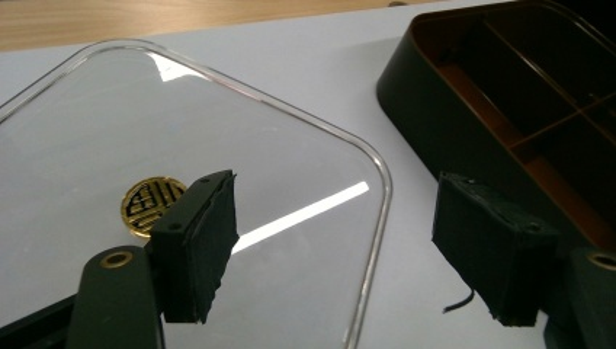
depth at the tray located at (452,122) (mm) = 227
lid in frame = yes
